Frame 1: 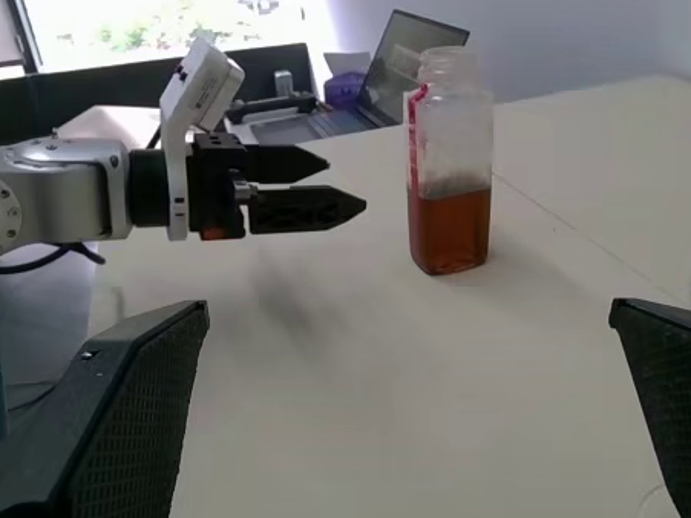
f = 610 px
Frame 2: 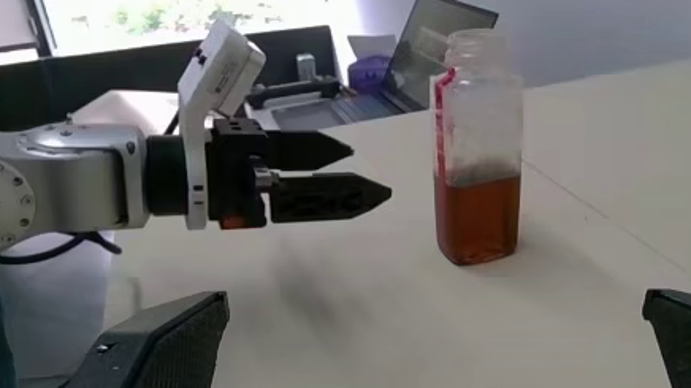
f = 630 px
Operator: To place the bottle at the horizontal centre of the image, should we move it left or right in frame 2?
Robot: left
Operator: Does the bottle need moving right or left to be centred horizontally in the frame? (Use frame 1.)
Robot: left
